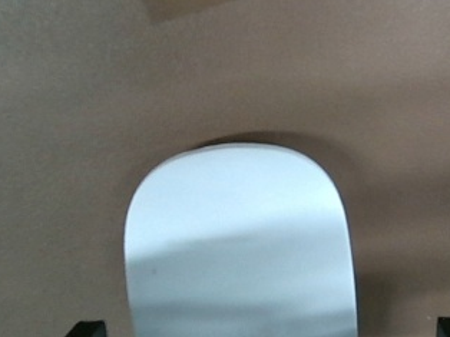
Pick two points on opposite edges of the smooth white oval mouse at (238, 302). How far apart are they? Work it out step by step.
Actual span ≈ 6.0 cm
Edges: (130, 307), (355, 297)
Apparent span = √((355 − 130)² + (307 − 297)²) = 225 px
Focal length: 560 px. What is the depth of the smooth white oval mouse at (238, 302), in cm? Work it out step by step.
Depth = focal length × actual span ÷ apparent span = 560 × 6.0 ÷ 225 = 14.9 cm
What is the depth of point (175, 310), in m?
0.15
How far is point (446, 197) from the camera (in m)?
0.16
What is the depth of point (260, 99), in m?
0.14
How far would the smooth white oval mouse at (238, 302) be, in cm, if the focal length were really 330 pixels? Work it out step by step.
Depth = focal length × actual span ÷ apparent span = 330 × 6.0 ÷ 225 = 8.8 cm
